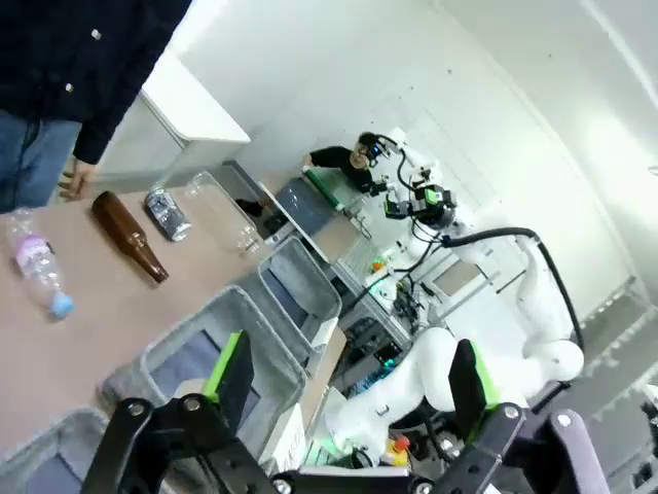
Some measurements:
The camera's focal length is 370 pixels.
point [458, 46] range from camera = 9 ft.
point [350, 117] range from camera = 10 ft.
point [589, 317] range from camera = 10 ft.
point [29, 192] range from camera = 2 ft.
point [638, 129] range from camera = 6 ft.
